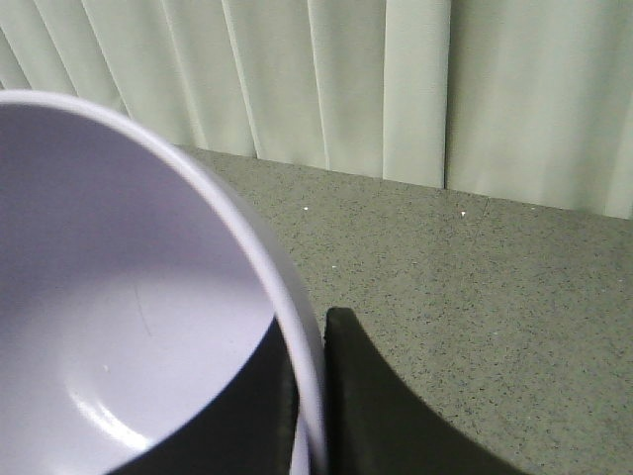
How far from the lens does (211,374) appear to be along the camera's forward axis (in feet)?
0.50

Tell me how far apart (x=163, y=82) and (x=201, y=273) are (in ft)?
2.55

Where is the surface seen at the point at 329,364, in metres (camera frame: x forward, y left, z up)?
(0.096, -0.003, -0.028)

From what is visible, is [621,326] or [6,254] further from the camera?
[621,326]

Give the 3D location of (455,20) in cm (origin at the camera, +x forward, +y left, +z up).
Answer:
(59.9, -16.9, 24.6)

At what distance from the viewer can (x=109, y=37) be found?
812 millimetres

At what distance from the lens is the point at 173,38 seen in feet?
2.49

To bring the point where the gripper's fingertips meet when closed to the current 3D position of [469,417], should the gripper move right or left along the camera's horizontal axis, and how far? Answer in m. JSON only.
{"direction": "right", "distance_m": 0.141}

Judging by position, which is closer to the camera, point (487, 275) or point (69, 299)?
point (69, 299)

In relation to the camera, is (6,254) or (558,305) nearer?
(6,254)

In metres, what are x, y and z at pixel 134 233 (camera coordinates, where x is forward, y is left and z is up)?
(0.149, 0.056, -0.004)

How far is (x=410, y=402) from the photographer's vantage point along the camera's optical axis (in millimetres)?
77

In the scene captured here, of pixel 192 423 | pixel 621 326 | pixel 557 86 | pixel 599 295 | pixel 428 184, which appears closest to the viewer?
pixel 192 423

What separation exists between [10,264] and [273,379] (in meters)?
0.11

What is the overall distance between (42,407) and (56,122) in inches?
3.58

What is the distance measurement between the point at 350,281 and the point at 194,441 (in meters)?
0.54

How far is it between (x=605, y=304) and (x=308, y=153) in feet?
1.55

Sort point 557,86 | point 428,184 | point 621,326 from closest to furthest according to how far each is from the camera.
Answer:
point 621,326
point 557,86
point 428,184

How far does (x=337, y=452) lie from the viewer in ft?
0.27

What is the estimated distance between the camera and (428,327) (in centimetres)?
53.6

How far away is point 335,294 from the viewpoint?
23.15 inches

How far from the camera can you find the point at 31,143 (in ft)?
0.40

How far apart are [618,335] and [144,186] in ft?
1.72

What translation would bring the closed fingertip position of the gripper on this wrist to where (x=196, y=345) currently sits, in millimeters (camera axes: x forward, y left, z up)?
(32, 38, -9)

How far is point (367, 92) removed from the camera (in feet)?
2.26

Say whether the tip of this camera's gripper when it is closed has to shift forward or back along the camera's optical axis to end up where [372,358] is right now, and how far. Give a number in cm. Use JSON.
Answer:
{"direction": "back", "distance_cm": 3.0}

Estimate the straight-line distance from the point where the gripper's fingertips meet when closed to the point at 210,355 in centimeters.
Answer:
4.7
